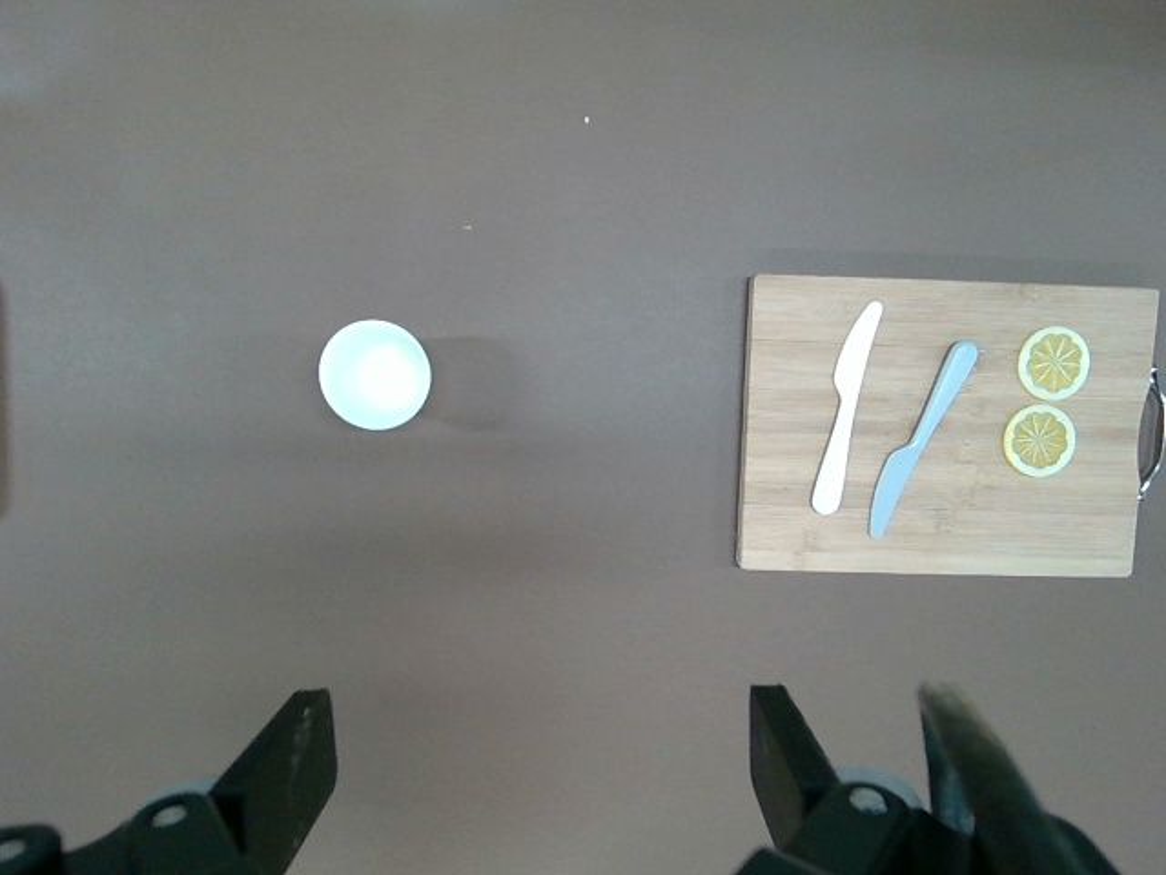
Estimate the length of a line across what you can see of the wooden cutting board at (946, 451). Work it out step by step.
Physical size ≈ 23.6 cm
Edge pixels: (942, 573), (953, 284)
Apparent size = sqrt((953 - 942)^2 + (573 - 284)^2) = 289 px
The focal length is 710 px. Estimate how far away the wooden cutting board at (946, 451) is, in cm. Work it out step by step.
Distance from the camera = focal length * physical size / apparent size = 710 * 23.6 / 289 = 58.0 cm
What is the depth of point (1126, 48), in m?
0.558
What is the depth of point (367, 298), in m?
0.567
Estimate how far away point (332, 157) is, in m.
0.557
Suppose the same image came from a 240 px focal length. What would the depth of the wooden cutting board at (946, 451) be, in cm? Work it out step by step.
Distance from the camera = focal length * physical size / apparent size = 240 * 23.6 / 289 = 19.6 cm
